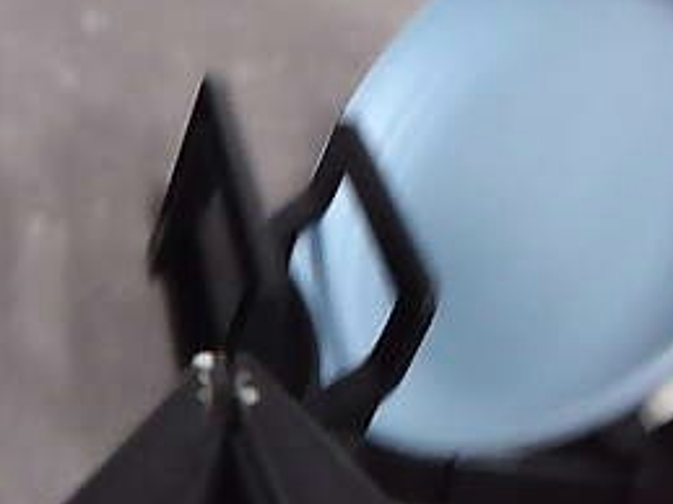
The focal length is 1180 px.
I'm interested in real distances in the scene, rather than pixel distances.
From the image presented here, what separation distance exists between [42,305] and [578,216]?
18.0 centimetres

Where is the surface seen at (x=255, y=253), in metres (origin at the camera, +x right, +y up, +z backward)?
(-0.022, 0.000, -0.327)

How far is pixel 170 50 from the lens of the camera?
598 millimetres

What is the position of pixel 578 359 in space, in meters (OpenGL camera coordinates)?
(0.070, -0.031, -0.357)

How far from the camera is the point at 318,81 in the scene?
2.060ft

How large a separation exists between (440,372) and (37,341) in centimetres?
13.0

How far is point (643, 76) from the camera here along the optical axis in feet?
1.297

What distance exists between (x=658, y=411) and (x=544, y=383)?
8.4 centimetres

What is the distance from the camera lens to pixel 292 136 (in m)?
0.567

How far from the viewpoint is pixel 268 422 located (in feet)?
0.370

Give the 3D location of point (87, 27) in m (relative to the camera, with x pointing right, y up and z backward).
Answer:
(-0.127, 0.115, -0.589)

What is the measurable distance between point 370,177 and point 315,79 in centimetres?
24.5

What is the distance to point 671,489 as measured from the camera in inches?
15.78

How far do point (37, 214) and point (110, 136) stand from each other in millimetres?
78

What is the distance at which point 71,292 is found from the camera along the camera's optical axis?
0.409 meters

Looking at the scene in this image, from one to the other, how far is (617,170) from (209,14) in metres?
0.328

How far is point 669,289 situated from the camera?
34.7cm

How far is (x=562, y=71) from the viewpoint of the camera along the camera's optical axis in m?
0.418
